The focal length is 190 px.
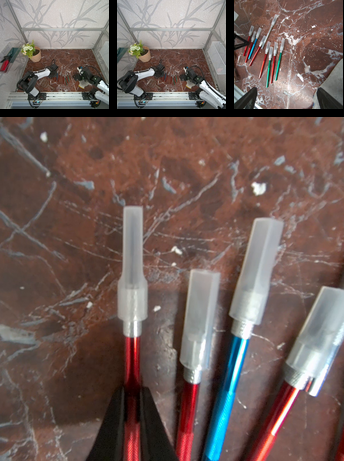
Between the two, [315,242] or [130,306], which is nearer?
[130,306]

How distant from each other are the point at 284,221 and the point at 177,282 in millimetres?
54

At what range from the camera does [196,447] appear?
11.4 centimetres

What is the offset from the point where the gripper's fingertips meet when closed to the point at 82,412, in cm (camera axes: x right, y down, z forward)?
(-2.5, 0.8, -0.4)

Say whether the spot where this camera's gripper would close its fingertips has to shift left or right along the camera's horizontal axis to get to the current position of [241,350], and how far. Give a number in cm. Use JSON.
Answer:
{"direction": "right", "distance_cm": 5.0}

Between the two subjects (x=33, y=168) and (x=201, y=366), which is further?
(x=201, y=366)

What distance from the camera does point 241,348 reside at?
9.6 centimetres

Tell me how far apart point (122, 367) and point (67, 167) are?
8.4 cm

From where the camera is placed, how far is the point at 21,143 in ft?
0.196

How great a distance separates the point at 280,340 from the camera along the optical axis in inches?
4.45

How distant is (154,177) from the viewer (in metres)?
0.077

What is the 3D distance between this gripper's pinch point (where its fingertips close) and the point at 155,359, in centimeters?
2.1

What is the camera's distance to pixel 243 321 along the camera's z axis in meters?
0.092

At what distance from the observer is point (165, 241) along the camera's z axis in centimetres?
8.4

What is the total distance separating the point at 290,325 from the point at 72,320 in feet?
0.353

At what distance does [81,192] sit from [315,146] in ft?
0.323

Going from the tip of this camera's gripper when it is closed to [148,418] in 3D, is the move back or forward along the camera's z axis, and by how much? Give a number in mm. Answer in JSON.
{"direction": "back", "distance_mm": 20}

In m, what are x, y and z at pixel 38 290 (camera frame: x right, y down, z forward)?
(-0.056, 0.000, 0.072)

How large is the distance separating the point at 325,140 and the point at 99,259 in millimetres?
105

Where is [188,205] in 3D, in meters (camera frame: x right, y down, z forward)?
(0.006, -0.032, 0.084)

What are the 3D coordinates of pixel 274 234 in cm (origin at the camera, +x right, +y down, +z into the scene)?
(3.9, -2.0, 8.6)

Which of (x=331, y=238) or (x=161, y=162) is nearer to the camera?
(x=161, y=162)

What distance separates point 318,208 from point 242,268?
1.64 inches

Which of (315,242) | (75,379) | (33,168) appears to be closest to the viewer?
(33,168)

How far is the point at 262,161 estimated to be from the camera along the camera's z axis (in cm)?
8.9

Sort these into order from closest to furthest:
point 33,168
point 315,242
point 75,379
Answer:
point 33,168 → point 75,379 → point 315,242

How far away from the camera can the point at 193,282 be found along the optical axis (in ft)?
0.276
